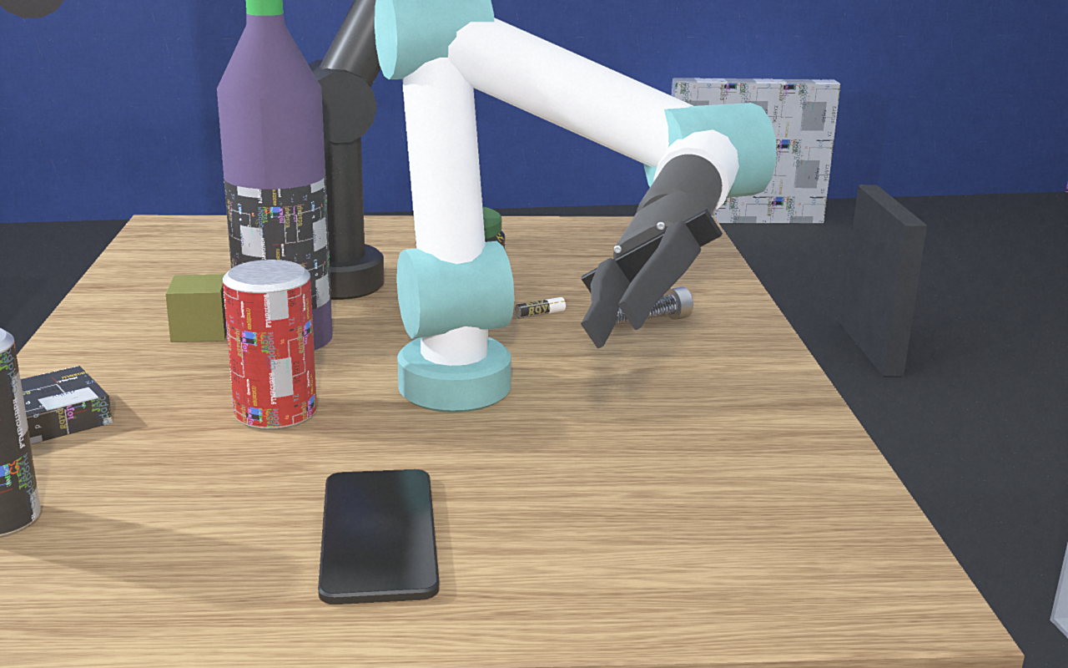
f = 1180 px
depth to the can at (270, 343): 90.3 cm
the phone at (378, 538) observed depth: 77.9 cm
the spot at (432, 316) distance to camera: 94.0 cm
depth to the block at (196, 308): 108.1 cm
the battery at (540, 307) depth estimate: 116.7 cm
